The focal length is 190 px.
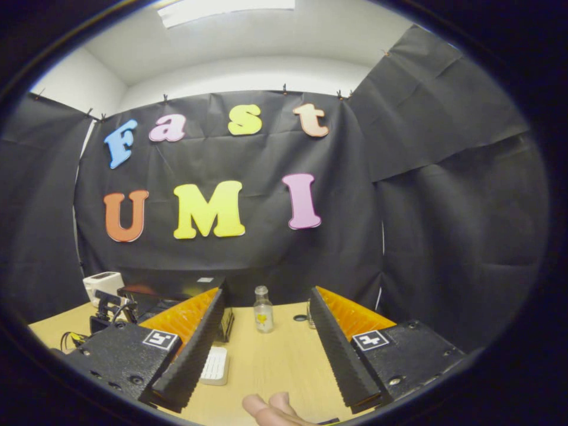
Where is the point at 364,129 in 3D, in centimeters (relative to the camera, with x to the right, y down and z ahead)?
(47.1, -53.8, 92.7)

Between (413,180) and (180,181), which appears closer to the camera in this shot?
(413,180)

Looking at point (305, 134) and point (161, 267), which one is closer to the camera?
point (161, 267)

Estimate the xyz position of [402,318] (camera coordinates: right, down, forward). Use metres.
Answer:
(0.582, 0.557, 0.638)

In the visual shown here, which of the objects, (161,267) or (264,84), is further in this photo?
(264,84)

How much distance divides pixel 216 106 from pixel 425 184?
47.81 inches

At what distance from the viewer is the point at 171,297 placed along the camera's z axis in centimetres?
40.8

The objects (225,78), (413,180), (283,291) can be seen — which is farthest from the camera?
(225,78)

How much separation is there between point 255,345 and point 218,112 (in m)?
1.308

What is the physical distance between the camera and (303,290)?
85.4cm

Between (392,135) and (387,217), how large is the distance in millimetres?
447

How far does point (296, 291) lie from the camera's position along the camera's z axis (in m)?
0.849

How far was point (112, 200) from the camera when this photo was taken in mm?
704

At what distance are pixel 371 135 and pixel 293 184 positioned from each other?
53.7cm

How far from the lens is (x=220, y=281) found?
61.9 cm

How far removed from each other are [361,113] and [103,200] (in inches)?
61.82

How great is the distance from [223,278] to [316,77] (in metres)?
1.719

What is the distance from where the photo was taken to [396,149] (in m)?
0.717

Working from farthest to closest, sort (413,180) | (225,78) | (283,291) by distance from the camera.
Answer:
(225,78)
(283,291)
(413,180)

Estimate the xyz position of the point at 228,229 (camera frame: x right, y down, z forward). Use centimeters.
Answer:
(-26.2, 8.7, 86.2)

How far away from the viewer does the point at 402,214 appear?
29.11 inches

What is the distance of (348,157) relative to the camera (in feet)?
3.178

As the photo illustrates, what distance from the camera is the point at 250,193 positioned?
90.3 centimetres
